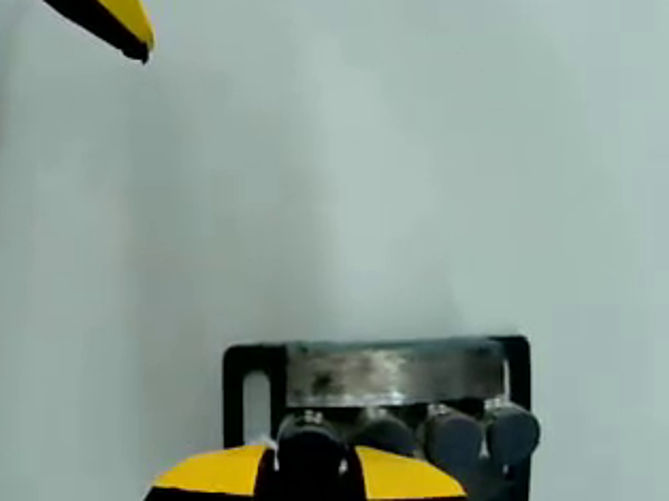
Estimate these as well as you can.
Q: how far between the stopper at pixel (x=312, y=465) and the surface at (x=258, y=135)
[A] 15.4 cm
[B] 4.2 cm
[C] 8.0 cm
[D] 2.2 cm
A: A
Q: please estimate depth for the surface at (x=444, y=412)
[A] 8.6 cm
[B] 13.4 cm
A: B
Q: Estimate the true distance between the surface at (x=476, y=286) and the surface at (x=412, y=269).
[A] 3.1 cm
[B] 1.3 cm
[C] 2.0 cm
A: A
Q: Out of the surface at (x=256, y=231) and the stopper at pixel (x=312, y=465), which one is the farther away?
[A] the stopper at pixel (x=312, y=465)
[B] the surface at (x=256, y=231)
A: B
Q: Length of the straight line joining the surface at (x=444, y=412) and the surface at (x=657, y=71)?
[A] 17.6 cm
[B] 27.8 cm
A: B
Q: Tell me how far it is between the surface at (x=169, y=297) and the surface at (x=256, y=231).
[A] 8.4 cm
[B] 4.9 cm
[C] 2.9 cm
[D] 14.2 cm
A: B
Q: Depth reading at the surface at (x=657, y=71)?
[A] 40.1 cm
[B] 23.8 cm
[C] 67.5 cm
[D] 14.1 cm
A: B
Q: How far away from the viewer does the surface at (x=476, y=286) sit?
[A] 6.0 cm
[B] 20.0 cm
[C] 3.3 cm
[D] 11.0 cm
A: B
